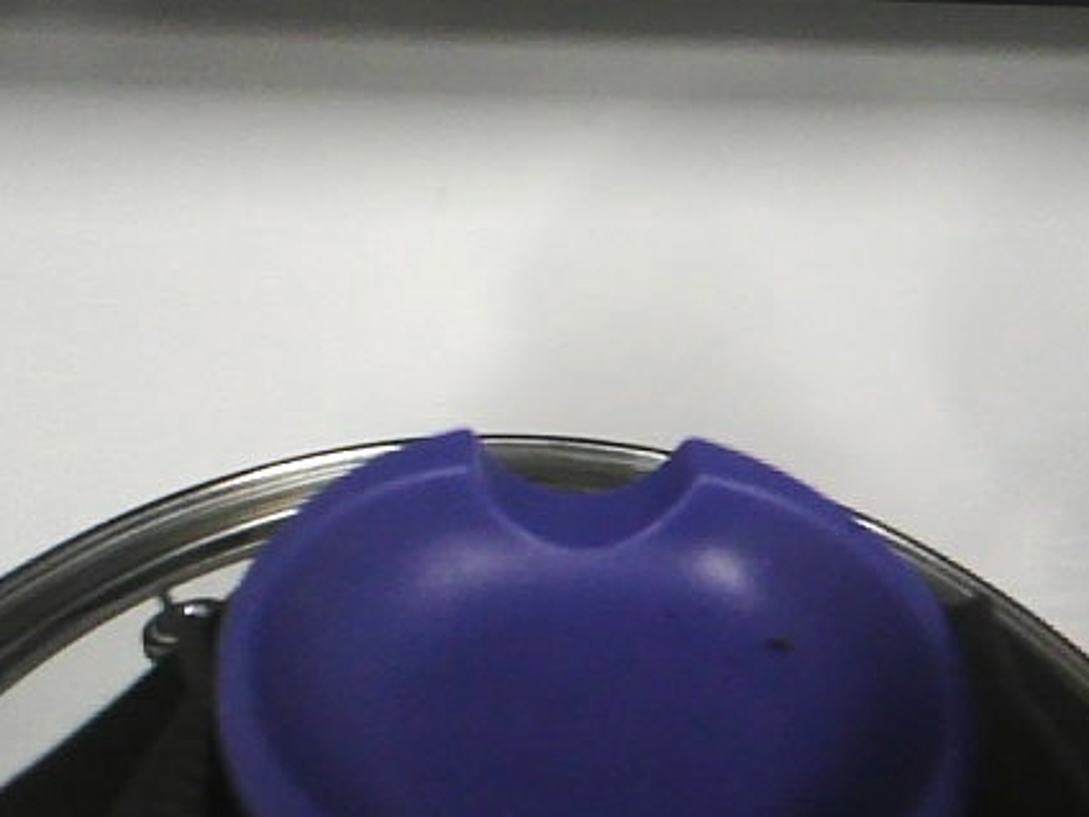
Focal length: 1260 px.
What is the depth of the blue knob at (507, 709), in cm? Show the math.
Real span ≈ 6.0 cm
Endpoints: (221, 709), (967, 709)
Apparent span = 967 - 221 = 746 px
Depth = focal length * real span / apparent span = 1260 * 6.0 / 746 = 10.1 cm
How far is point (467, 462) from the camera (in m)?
0.121
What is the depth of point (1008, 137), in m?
0.427
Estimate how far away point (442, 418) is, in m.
0.422
